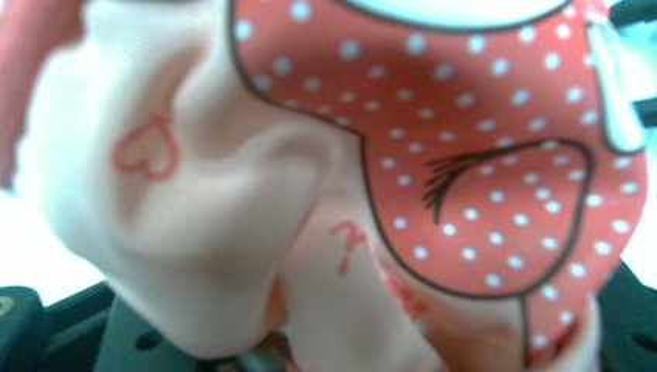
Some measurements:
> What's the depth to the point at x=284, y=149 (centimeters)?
5.5 cm
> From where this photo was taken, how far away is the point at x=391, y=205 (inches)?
2.3 in
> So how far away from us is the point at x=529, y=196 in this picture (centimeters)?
5.8 cm
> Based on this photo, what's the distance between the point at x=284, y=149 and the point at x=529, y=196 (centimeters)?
4.3 cm
